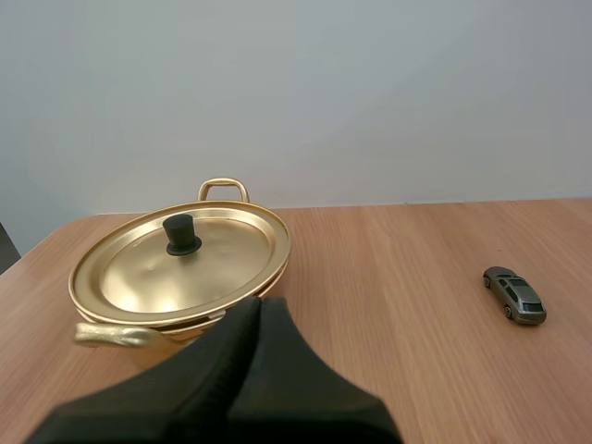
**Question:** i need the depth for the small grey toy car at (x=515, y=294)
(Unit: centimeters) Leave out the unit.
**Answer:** 29.9

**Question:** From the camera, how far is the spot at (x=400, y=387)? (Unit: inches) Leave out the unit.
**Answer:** 10.0

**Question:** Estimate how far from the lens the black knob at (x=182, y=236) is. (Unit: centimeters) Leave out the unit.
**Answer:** 27.2

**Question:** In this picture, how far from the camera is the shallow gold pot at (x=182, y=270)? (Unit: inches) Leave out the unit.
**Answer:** 10.2

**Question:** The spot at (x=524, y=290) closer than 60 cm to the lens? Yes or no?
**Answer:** Yes.

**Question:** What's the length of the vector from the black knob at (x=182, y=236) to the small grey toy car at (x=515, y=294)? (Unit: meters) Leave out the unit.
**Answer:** 0.275

